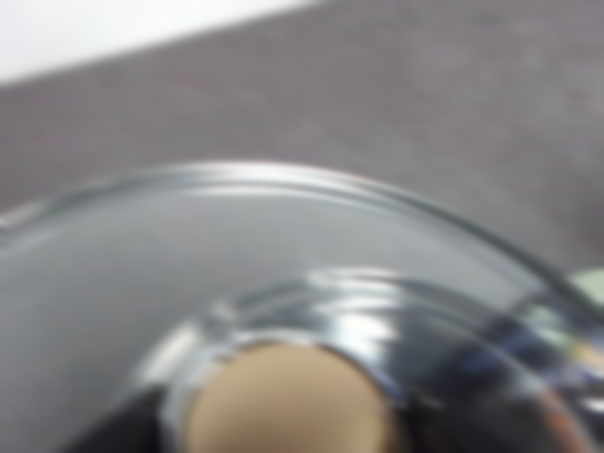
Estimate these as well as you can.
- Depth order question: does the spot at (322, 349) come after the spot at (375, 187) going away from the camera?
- no
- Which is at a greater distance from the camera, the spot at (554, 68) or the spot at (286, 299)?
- Farther: the spot at (554, 68)
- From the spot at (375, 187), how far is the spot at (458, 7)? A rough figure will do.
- About 27 inches, straight-line.
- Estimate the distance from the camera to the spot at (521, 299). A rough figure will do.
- About 7 inches from the camera.
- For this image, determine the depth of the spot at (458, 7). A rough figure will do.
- I'd estimate 32 inches.
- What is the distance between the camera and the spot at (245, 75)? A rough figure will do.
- Close to 28 inches.
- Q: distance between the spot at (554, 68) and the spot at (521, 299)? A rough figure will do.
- About 24 inches apart.
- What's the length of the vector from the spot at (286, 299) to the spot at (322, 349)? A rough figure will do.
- approx 3 inches
